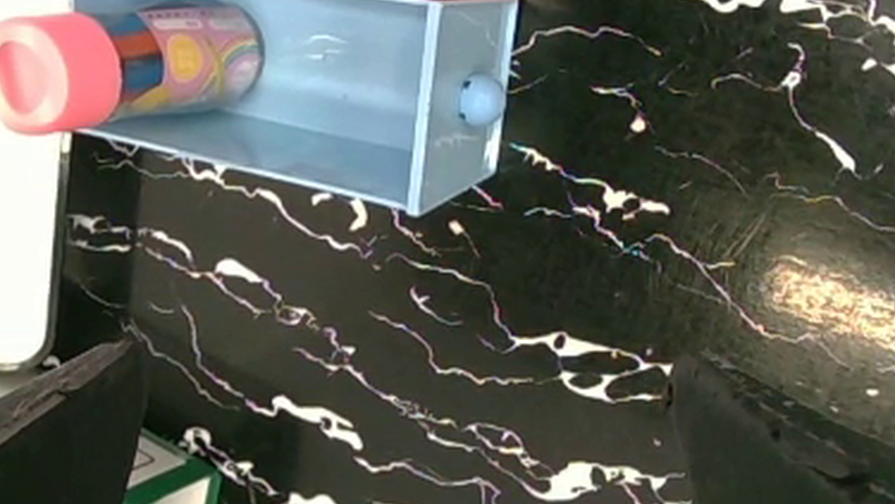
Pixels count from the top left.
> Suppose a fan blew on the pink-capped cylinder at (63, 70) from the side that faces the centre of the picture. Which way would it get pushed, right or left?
left
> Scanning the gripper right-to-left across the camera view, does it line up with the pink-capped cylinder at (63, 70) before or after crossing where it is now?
after
